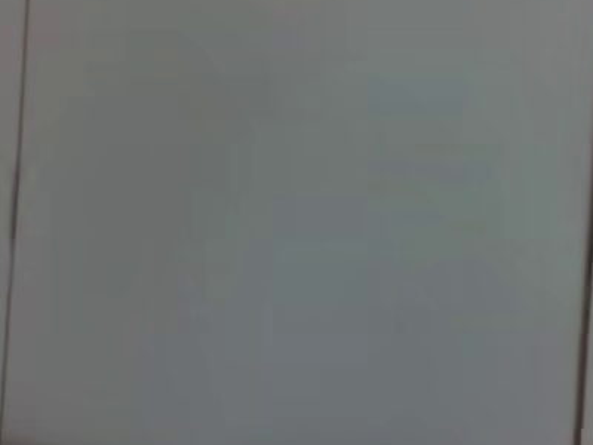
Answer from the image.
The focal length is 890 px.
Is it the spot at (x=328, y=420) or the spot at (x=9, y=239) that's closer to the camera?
The spot at (x=328, y=420)
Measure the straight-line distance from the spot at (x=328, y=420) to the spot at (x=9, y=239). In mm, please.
266mm
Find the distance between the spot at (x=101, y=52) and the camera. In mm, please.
614mm
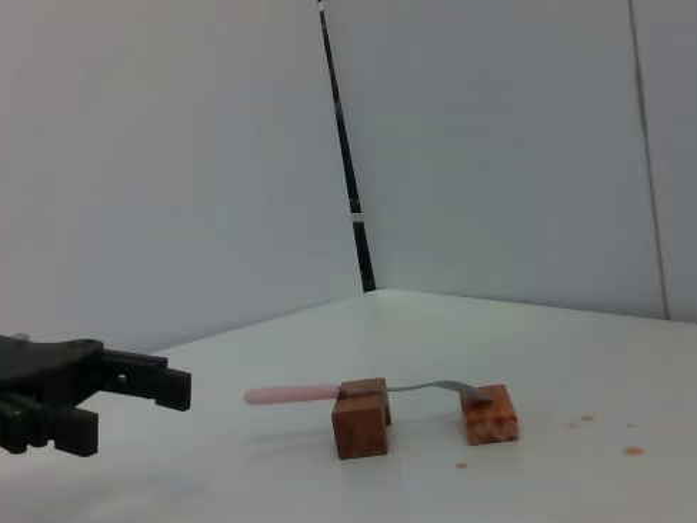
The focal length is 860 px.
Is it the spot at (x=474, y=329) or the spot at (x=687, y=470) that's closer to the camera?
The spot at (x=687, y=470)
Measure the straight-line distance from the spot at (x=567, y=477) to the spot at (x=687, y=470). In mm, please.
58mm
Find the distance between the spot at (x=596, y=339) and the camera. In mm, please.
691mm
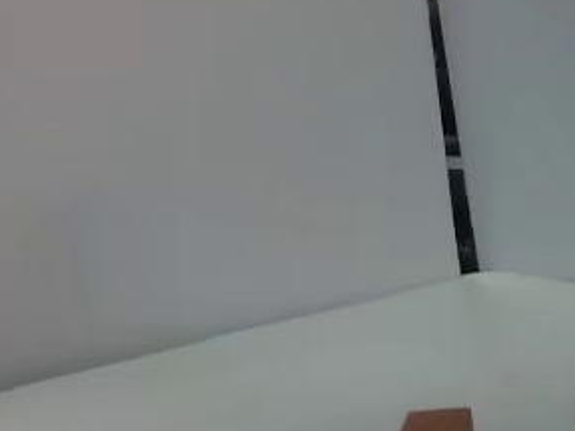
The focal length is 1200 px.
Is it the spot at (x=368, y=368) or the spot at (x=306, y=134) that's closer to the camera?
The spot at (x=368, y=368)
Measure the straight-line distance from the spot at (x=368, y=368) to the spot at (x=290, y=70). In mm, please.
272mm
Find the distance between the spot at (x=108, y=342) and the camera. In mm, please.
897mm
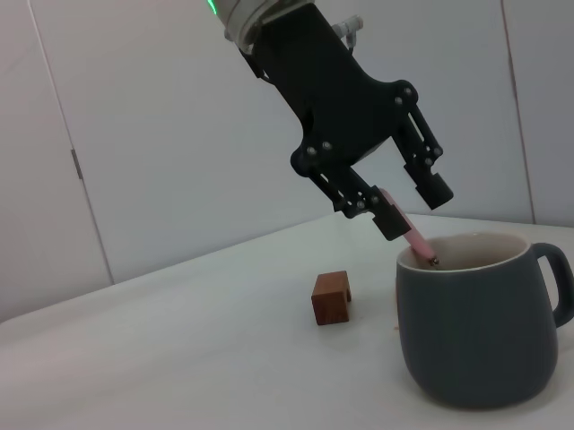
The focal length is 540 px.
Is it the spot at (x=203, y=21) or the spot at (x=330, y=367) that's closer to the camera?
The spot at (x=330, y=367)
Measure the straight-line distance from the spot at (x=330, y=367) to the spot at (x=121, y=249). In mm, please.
526mm
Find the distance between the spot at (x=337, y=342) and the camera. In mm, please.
461mm
